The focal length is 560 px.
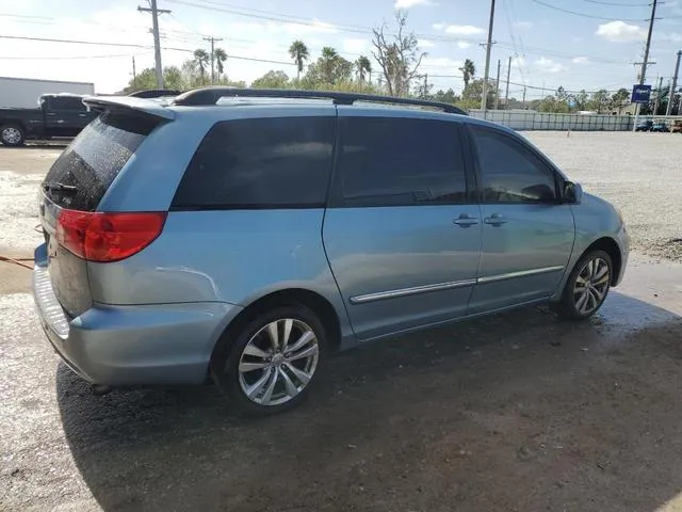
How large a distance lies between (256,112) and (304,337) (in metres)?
1.32

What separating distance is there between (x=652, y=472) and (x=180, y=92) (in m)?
3.61

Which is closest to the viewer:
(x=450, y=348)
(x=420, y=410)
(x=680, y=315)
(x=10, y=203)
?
(x=420, y=410)

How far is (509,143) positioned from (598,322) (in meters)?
2.00

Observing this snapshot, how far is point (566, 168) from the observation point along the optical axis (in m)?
18.8

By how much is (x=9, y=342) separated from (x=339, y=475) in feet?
9.33

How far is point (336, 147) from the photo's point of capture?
337 centimetres

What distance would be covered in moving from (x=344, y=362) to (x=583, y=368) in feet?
5.79

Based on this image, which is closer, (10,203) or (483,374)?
(483,374)

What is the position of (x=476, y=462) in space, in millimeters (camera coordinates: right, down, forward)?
(717, 1088, 2959)

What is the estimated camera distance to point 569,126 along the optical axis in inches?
2813

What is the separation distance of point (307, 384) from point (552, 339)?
7.61 feet

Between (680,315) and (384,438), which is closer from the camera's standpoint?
(384,438)

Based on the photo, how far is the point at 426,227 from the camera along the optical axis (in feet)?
12.0

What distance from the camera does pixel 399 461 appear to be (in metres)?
2.93

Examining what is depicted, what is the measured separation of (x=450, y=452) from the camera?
3.03m

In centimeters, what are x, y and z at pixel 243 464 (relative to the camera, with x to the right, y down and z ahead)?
(-50, 107, 288)

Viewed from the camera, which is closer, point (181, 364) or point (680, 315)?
point (181, 364)

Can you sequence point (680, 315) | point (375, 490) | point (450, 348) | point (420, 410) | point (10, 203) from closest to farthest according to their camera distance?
point (375, 490) < point (420, 410) < point (450, 348) < point (680, 315) < point (10, 203)

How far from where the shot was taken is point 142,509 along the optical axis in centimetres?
252

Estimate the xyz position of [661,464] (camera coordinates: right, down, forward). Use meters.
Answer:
(1.70, 1.11, 2.98)

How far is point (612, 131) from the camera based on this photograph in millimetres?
71000

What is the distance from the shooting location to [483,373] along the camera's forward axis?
399 centimetres
